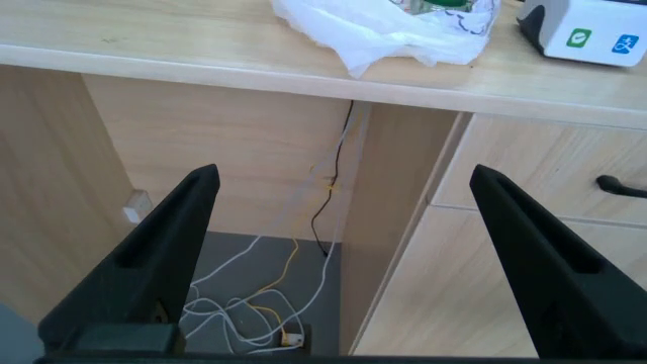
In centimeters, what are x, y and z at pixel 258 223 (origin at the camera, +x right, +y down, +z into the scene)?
(-25.5, 13.8, 130.0)

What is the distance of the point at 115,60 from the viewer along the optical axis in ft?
0.93

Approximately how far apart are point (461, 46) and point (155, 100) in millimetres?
860

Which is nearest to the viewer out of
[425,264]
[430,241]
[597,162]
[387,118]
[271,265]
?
[597,162]

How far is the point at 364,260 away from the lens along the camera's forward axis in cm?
77.0

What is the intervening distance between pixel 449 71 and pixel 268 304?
104.8 centimetres

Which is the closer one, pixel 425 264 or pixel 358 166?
pixel 425 264

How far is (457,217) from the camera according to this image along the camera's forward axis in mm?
411

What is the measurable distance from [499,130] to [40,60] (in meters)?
0.41

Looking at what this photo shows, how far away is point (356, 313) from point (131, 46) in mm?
723

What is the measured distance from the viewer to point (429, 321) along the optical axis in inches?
25.32

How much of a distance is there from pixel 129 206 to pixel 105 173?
0.533 ft

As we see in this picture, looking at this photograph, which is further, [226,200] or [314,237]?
[314,237]

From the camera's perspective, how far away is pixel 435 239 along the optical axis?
445 millimetres

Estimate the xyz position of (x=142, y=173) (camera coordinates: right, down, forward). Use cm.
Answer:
(-62.2, -5.2, 113.8)

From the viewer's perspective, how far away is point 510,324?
24.79 inches

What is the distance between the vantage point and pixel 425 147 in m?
0.43

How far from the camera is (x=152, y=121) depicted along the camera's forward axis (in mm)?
976

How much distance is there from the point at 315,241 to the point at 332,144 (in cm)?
48.9

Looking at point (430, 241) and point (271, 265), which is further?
point (271, 265)

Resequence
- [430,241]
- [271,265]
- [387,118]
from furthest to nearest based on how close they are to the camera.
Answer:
[271,265] → [387,118] → [430,241]

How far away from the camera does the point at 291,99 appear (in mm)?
895

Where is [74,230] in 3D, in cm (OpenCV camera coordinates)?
(-68.5, 11.3, 91.2)
